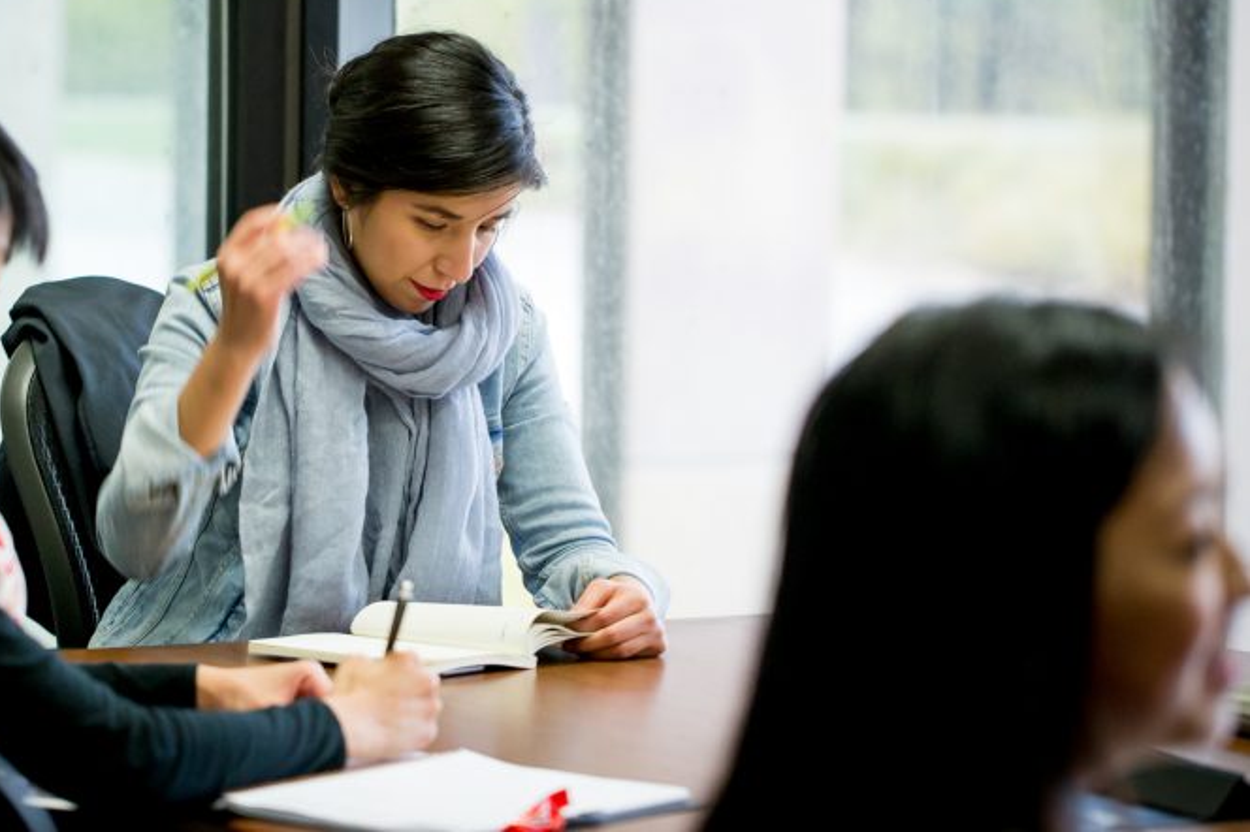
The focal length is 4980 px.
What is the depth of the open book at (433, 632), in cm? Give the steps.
Endpoints: (250, 641), (540, 654)
True span ~ 22.9 cm
Span in the image = sqrt((540 - 250)**2 + (654 - 641)**2) = 290 px
Depth = focal length * true span / span in the image = 4980 * 22.9 / 290 = 393.2 cm
